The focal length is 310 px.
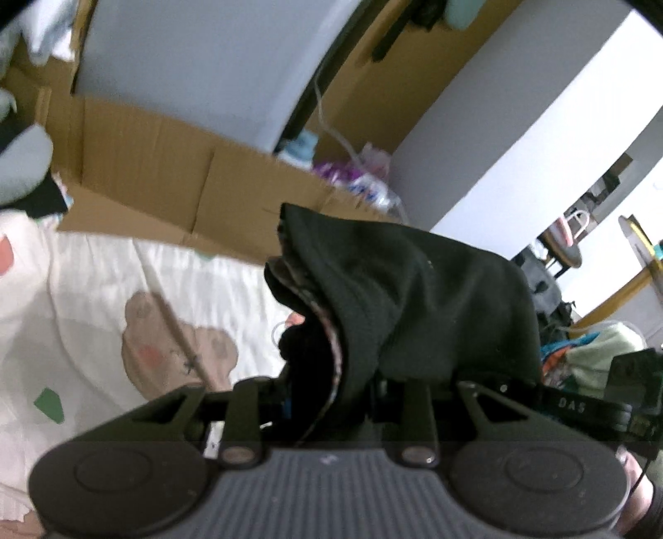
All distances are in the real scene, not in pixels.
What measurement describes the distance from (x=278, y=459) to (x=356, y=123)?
834 mm

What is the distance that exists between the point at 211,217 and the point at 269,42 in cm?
35.3

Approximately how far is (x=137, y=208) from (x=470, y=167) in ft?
2.272

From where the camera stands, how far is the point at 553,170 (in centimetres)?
44.9

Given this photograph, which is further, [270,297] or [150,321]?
[270,297]

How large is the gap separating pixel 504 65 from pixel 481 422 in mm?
722

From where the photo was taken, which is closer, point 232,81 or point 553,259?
point 232,81

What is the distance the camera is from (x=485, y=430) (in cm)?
6.3

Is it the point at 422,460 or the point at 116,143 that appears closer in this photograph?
the point at 422,460

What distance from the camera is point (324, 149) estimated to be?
2.538ft

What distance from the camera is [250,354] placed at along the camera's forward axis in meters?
0.496

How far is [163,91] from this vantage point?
40.9 cm

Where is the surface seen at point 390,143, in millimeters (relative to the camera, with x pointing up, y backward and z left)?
(415, -773, -176)

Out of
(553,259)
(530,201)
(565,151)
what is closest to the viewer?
(565,151)

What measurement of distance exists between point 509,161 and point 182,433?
23.61 inches

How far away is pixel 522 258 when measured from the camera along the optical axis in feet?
2.865

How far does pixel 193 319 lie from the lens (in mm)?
473

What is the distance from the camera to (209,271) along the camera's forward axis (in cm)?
53.9

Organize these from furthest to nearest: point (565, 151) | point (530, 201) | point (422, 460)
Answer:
1. point (530, 201)
2. point (565, 151)
3. point (422, 460)

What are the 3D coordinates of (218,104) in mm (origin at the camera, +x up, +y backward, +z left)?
(338, -449, 200)

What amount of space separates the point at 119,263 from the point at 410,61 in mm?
780

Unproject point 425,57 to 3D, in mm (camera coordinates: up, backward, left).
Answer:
(578, -562, -241)

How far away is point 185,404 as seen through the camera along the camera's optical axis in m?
0.077
